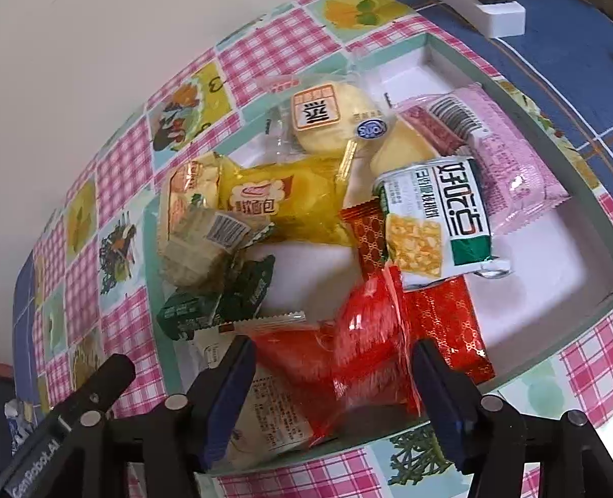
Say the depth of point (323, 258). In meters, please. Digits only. 0.199
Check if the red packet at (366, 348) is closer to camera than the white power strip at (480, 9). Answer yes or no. yes
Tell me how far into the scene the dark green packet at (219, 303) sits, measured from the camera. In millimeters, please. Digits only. 160
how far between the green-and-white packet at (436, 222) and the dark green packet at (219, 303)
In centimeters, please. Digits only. 11.8
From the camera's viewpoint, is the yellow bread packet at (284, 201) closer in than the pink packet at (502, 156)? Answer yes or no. no
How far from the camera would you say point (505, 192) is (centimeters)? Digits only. 13.1
